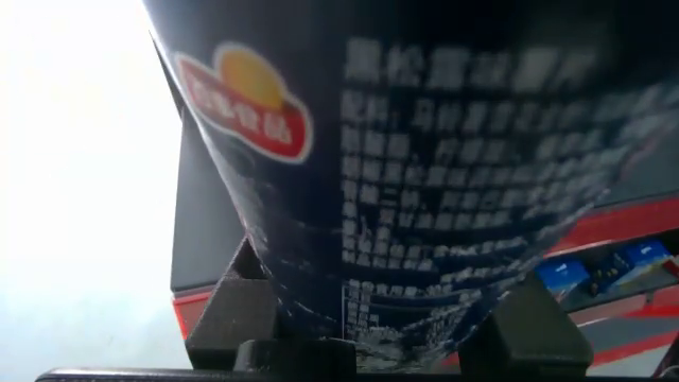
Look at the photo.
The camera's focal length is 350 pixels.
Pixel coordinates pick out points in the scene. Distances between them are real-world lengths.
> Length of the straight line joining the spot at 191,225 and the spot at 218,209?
Roughly 0.030 m.
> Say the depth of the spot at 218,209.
Roughly 0.357 m.
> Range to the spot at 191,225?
Roughly 0.341 m.
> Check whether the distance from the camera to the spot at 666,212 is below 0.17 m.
No.
